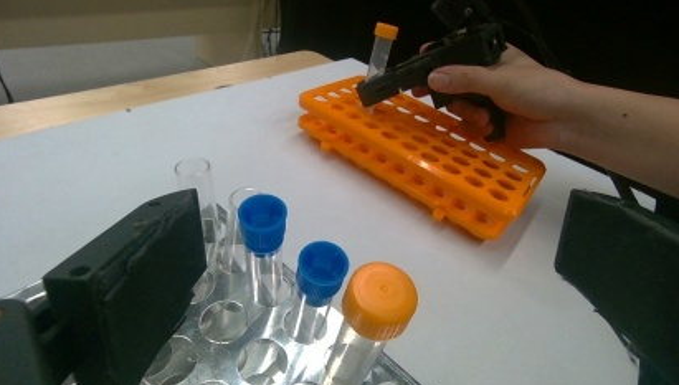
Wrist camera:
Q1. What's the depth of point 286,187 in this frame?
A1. Looks like 13.2 in.

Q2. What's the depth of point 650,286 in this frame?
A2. Looks like 2.7 in.

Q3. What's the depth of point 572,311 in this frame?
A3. Looks like 10.9 in.

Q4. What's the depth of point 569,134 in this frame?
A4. Looks like 12.6 in.

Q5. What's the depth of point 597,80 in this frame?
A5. Looks like 34.1 in.

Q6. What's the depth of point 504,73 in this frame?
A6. Looks like 12.0 in.

